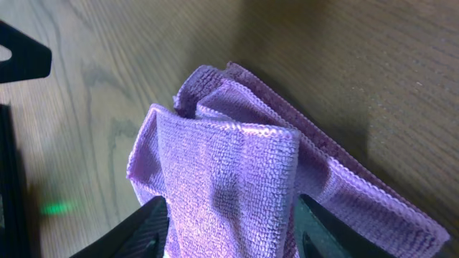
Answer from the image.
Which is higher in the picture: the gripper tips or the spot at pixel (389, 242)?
the gripper tips
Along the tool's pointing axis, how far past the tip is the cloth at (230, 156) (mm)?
19 mm
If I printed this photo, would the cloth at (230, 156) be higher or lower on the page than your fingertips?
higher
